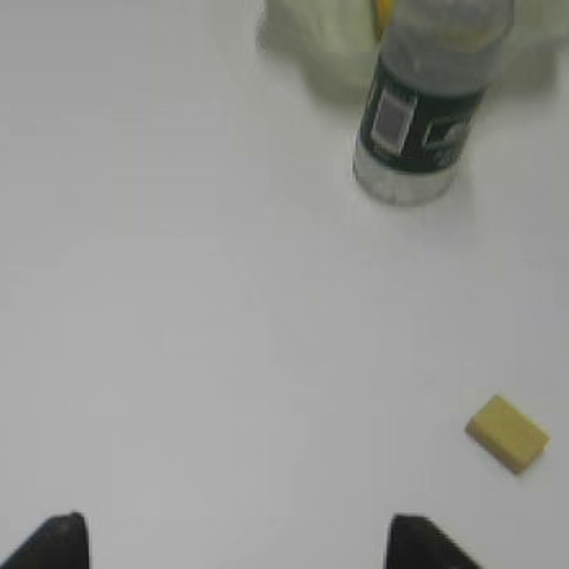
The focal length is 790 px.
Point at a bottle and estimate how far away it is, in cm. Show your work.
Position in the image: (440, 44)
Opposite edges: (375, 72), (475, 110)
Size in pixels = √((475 - 375)² + (110 - 72)²) = 107 px
Real size ≈ 5.4 cm
Depth = focal length × real size / size in pixels = 790 × 5.4 / 107 = 39.9 cm
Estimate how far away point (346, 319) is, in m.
0.410
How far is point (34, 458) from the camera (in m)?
0.360
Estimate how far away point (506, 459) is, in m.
0.365
